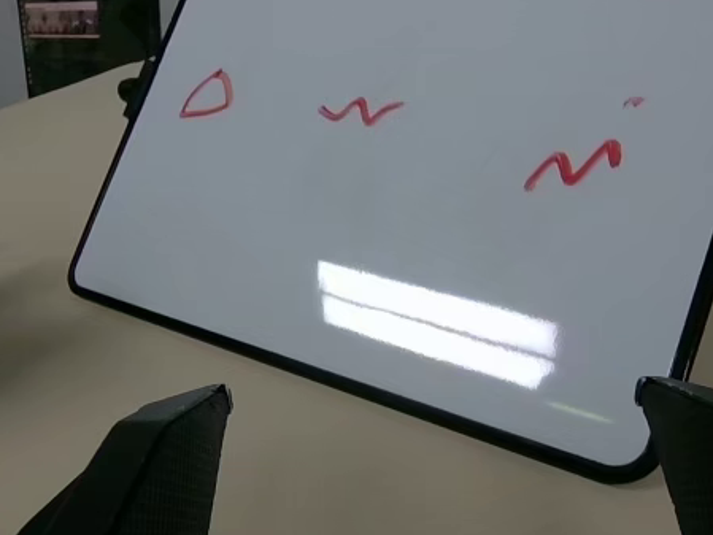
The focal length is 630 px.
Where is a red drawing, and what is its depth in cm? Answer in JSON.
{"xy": [221, 76], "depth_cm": 29.7}
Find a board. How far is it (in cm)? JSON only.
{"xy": [443, 192], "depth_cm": 23.3}
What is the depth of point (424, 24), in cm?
25.5
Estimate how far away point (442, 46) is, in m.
0.249
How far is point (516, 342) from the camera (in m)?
0.210
